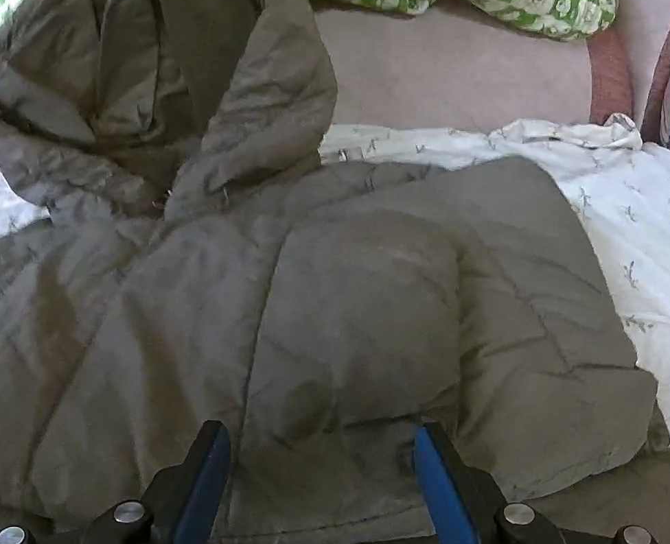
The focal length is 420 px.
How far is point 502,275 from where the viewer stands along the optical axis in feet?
0.579

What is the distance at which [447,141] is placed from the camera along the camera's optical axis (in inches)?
16.12

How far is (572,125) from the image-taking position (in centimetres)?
42.1

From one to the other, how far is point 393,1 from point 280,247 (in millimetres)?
313

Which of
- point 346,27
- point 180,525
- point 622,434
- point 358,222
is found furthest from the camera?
point 346,27

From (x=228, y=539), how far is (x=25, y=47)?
319 mm

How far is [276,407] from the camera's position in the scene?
12.5cm

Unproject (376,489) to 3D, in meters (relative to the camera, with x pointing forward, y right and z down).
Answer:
(0.113, 0.013, 0.064)

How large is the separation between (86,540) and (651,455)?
0.648ft

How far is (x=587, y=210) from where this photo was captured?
12.00 inches

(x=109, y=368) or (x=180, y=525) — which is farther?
(x=109, y=368)

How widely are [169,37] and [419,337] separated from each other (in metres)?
0.262

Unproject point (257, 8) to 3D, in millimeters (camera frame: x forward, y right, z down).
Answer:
(249, -51, -185)

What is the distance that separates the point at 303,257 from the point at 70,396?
0.345 feet

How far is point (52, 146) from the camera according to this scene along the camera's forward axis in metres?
0.275

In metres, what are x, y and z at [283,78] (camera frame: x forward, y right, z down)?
(0.278, -0.035, -0.139)

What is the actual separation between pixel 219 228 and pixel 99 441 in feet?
0.350

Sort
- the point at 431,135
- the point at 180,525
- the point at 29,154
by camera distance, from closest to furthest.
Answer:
the point at 180,525 < the point at 29,154 < the point at 431,135

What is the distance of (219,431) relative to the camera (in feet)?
0.331

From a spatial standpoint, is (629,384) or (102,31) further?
(102,31)

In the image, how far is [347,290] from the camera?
15.0 centimetres

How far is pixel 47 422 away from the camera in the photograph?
0.385ft

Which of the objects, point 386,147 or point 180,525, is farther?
point 386,147
